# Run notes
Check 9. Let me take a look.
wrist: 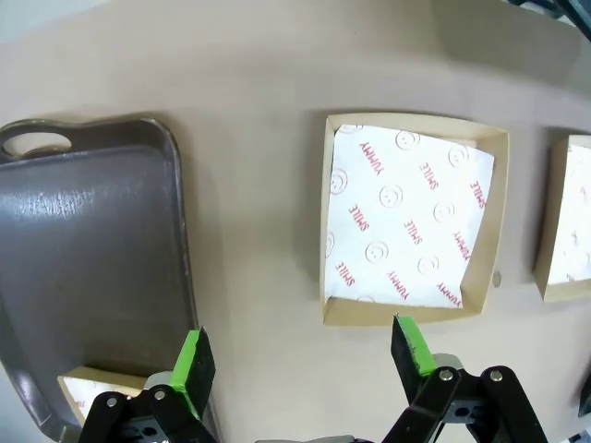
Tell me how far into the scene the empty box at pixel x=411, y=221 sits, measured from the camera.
0.24 metres
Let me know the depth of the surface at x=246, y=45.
0.21 metres
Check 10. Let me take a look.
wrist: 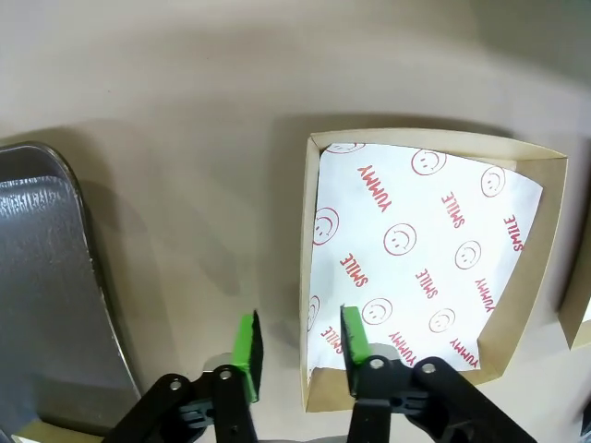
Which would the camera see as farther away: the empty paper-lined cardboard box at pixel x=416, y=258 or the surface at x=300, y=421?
The surface at x=300, y=421
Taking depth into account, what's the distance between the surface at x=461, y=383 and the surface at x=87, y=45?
0.20 metres
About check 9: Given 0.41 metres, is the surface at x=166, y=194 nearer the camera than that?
Yep
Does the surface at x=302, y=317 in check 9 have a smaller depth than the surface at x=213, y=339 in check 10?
Nope
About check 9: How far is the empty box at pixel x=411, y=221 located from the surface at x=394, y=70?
0.11 metres
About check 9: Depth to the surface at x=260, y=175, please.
0.23 metres
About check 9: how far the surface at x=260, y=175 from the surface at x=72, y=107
0.17 metres
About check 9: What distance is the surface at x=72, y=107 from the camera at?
0.22 metres
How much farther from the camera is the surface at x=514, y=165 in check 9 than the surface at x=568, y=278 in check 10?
0.04 metres
